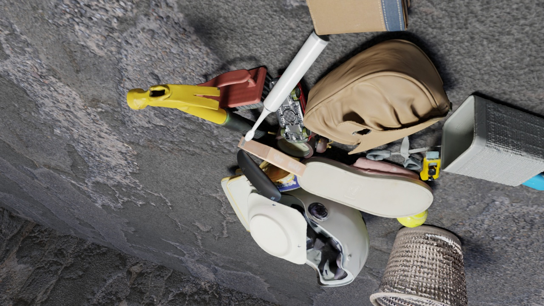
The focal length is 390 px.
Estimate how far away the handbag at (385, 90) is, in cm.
56.2
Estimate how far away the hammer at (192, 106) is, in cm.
64.8
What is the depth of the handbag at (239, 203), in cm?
93.0
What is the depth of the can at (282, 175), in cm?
84.2
